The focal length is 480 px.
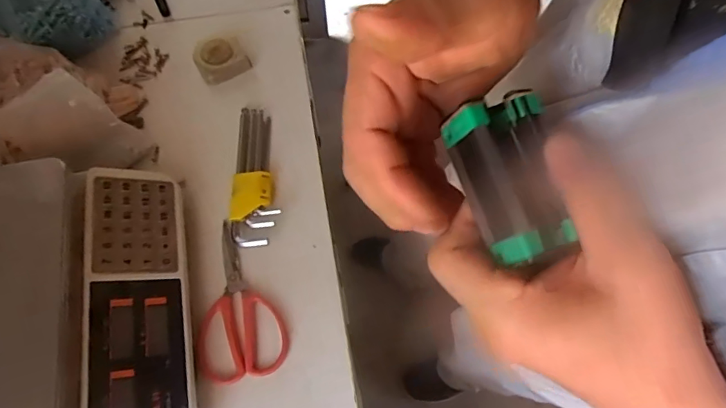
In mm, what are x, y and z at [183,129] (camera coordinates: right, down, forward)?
(-253, -104, 671)

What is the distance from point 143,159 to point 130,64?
0.574 ft

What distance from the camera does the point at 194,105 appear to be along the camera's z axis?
0.690 meters

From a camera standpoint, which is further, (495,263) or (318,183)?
(318,183)

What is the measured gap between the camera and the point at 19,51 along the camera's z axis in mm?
601

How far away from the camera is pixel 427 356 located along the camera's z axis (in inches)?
51.52

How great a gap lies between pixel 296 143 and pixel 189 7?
1.009 ft

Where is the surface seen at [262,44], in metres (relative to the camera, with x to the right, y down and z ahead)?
(-0.151, -0.240, 0.720)

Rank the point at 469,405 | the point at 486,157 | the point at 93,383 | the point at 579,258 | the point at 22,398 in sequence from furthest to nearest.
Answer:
the point at 469,405 → the point at 22,398 → the point at 93,383 → the point at 486,157 → the point at 579,258

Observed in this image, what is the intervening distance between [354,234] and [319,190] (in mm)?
837

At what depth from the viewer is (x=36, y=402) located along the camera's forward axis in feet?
1.917

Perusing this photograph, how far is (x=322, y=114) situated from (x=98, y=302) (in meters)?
1.071

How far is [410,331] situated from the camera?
1.335 metres

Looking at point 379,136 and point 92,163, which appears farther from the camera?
point 92,163

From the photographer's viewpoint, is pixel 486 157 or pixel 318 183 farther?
pixel 318 183

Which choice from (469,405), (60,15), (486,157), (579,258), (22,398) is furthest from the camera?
(469,405)

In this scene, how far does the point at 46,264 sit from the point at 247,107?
341 millimetres

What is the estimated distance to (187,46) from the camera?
725mm

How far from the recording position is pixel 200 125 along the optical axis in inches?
26.57

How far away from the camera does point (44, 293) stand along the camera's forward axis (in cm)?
63.4

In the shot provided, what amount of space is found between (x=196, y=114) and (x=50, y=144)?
0.184 meters

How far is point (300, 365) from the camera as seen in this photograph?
54.7cm

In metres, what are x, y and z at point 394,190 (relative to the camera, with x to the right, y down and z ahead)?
(0.014, -0.006, 0.208)
